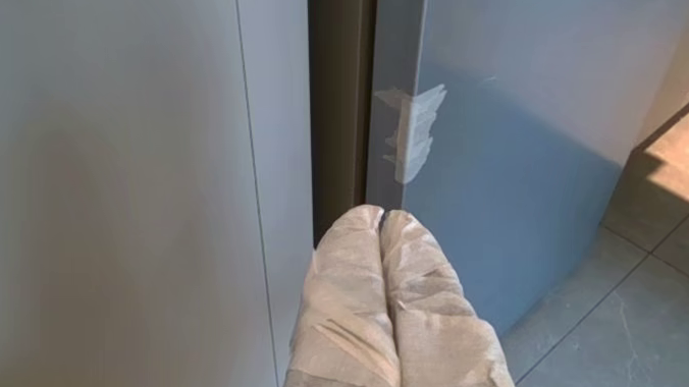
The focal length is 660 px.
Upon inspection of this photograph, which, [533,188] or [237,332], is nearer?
[237,332]

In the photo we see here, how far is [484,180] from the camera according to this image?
2.442 ft

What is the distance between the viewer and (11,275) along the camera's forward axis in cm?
44.1

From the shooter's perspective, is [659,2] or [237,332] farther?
[659,2]

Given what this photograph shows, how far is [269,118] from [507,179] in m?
0.34

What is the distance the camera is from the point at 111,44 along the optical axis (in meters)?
0.42

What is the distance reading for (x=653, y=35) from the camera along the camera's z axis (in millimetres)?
898

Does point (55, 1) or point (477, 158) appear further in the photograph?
point (477, 158)

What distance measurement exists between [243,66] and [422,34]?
13.5cm

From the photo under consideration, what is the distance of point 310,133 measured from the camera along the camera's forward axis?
667mm

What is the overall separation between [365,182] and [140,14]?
0.31 meters

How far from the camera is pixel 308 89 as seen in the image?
1.919 feet

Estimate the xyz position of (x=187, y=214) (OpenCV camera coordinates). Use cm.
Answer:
(-13.0, 1.7, 54.4)

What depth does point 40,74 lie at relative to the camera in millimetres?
390

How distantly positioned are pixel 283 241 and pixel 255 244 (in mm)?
41

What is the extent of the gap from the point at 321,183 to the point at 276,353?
0.724 ft

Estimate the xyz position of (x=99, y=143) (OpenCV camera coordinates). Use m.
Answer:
(-0.164, -0.033, 0.445)

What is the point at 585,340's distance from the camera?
1.20 m

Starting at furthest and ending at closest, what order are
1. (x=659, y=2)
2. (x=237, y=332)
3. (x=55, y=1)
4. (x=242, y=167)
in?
(x=659, y=2)
(x=237, y=332)
(x=242, y=167)
(x=55, y=1)

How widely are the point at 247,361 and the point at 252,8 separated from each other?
0.40 meters

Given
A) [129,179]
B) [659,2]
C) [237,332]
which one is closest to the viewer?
[129,179]

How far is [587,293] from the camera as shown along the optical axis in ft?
4.21

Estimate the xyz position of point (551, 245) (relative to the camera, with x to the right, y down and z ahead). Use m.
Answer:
(0.323, 0.084, 1.073)
